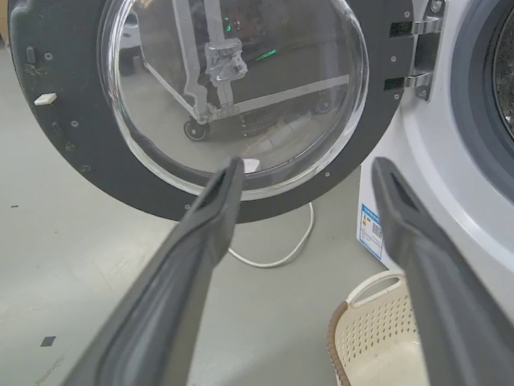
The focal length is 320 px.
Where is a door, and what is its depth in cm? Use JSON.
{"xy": [60, 46], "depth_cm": 31.4}
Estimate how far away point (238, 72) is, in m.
0.342
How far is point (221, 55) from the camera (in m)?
0.333
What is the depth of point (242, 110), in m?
0.360
